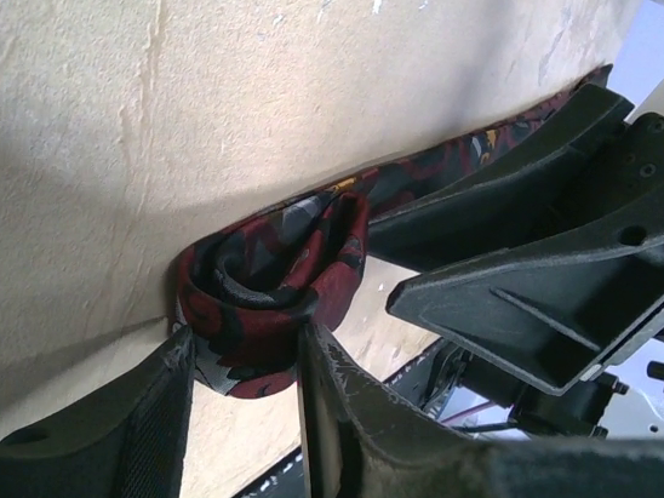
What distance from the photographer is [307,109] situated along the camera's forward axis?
0.171 metres

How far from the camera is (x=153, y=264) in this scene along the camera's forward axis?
14.1cm

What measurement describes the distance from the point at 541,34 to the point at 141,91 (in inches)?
12.80

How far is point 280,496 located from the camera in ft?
0.984

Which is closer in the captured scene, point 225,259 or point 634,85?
point 225,259

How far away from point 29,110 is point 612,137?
0.683ft

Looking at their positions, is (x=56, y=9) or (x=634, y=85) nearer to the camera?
(x=56, y=9)

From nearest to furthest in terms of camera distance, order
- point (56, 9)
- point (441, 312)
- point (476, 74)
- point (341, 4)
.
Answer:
point (56, 9), point (341, 4), point (441, 312), point (476, 74)

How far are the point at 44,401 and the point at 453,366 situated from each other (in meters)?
0.453

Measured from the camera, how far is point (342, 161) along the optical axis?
20.6 cm

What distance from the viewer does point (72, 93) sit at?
0.330 ft

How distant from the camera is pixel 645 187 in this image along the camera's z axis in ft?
0.665

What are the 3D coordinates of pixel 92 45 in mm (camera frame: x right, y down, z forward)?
(-48, -41, 100)

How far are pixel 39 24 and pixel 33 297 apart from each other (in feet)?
0.192

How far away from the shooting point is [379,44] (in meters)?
0.193

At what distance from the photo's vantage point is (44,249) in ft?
0.359

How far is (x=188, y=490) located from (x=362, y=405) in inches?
6.23

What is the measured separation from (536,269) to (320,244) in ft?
0.250

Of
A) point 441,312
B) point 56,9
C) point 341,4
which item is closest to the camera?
point 56,9

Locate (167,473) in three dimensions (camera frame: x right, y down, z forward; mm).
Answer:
(-32, 43, 97)

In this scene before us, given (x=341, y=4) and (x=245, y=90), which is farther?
(x=341, y=4)

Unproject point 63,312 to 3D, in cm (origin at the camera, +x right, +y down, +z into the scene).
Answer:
(-6.5, 1.5, 12.1)

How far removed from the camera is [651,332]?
20.8 centimetres
